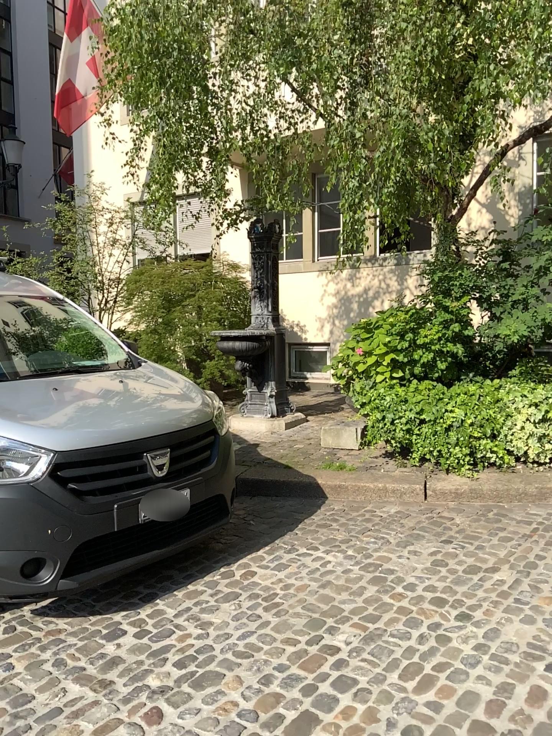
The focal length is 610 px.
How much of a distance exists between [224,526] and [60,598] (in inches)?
46.0

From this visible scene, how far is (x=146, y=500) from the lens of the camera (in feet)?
9.36

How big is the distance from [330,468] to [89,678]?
2.93 m

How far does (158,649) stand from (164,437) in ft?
3.11

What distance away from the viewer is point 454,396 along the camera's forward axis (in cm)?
464

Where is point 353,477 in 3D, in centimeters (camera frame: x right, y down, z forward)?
(59, 86, 472)

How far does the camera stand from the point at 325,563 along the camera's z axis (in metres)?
3.24

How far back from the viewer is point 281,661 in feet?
7.72

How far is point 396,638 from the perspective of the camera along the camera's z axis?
2480 mm

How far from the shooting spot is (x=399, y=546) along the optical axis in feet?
11.2

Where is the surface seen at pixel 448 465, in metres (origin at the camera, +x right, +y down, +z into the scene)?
(1.30, 0.76, 4.64)

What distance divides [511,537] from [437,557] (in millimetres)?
527

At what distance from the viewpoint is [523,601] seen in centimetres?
273

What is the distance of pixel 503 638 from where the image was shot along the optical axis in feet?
8.01

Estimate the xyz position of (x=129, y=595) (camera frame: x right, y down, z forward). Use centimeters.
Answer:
(-71, 110, 293)

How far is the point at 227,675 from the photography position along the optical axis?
227 cm
